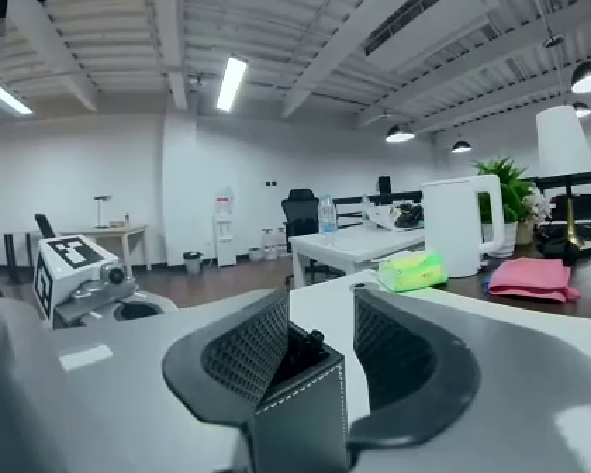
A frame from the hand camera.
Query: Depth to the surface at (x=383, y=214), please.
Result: 1179 mm.
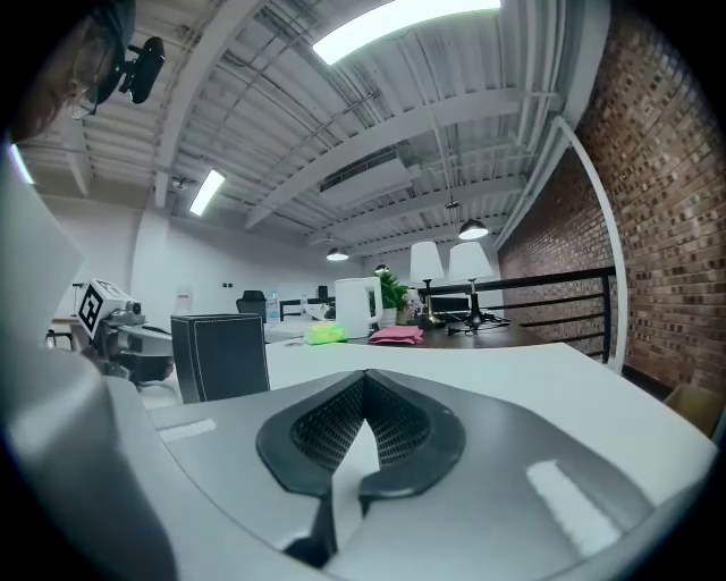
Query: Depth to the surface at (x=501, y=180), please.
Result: 2466 mm.
